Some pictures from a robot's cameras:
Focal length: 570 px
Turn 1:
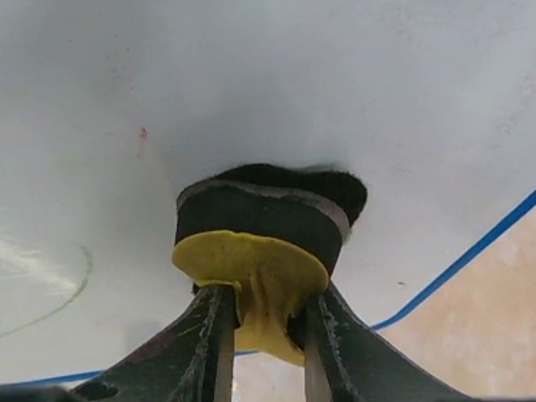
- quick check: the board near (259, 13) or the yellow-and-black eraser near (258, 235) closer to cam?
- Between the yellow-and-black eraser near (258, 235) and the board near (259, 13), the nearer to the camera turns out to be the board.
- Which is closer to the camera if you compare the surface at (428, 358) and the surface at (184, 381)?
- When the surface at (428, 358) and the surface at (184, 381) are compared by distance to the camera, the closer is the surface at (184, 381).
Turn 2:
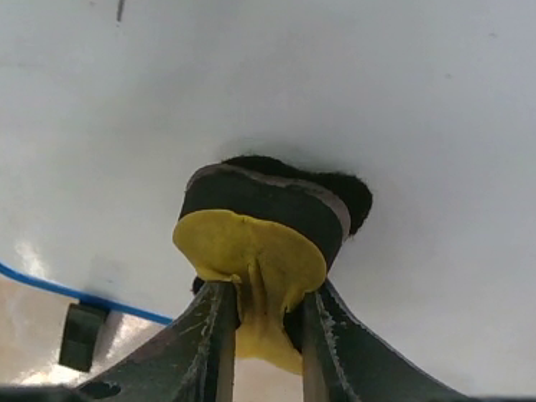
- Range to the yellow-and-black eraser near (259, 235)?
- The depth of the yellow-and-black eraser near (259, 235) is 0.12 m.
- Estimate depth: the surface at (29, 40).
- The distance from the camera to the surface at (29, 40) is 0.13 m.
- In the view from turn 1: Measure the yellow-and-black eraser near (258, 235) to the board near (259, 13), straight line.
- The board near (259, 13) lies at a distance from the yellow-and-black eraser near (258, 235) of about 0.05 m.
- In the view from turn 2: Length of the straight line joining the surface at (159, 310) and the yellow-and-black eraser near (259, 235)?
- The surface at (159, 310) and the yellow-and-black eraser near (259, 235) sit about 0.12 m from each other.
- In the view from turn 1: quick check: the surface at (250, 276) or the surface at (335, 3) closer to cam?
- Of the surface at (335, 3) and the surface at (250, 276), the one nearer the lens is the surface at (335, 3).
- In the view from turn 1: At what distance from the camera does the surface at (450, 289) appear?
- The surface at (450, 289) has a depth from the camera of 0.30 m.
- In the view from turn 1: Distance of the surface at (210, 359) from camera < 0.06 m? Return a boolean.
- false
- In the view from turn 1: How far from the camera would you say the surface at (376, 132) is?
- Measured from the camera, the surface at (376, 132) is 0.11 m away.
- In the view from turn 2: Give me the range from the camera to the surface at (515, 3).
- Looking through the camera, the surface at (515, 3) is about 0.10 m away.
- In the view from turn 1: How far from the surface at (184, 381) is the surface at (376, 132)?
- The straight-line distance between the surface at (376, 132) and the surface at (184, 381) is 0.06 m.
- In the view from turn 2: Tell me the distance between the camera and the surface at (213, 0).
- The camera sees the surface at (213, 0) at a depth of 0.11 m.
